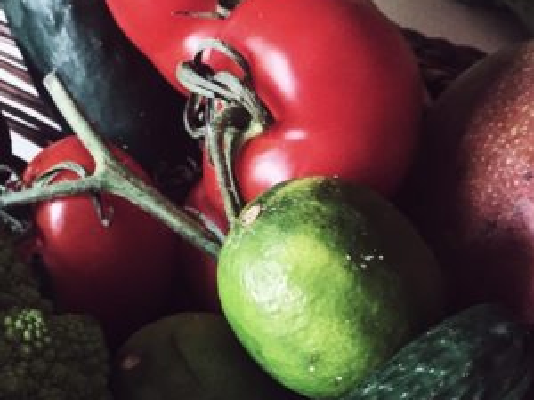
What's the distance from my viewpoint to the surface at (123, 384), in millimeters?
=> 495 millimeters
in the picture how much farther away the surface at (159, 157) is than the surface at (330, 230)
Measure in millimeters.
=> 108 millimeters
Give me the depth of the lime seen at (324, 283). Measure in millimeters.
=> 452 millimeters
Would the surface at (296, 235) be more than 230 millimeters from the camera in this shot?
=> yes
